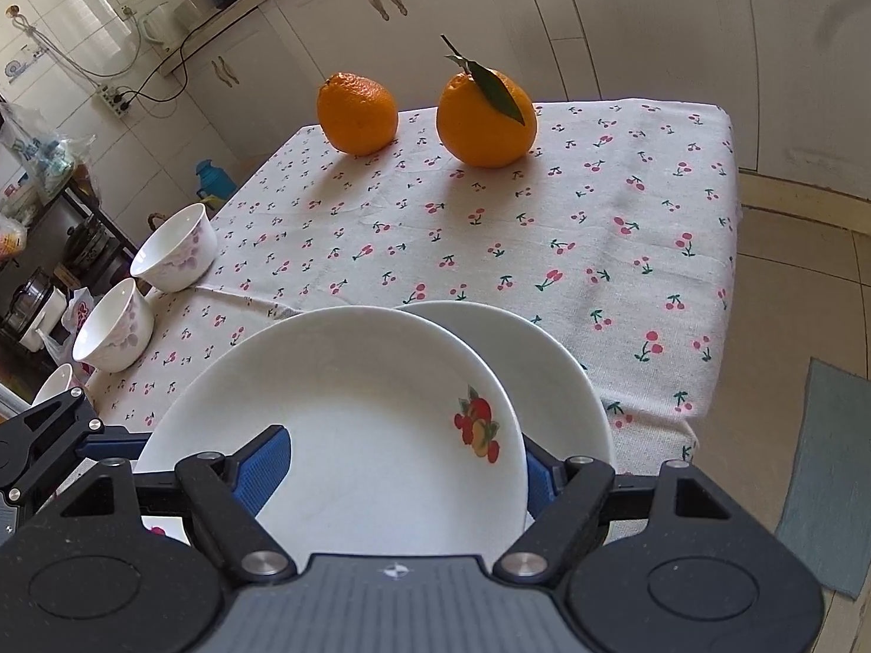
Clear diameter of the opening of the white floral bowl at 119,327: 0.10 m
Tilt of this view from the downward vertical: 43 degrees
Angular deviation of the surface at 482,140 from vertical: 0 degrees
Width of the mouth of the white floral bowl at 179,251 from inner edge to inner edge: 0.10 m
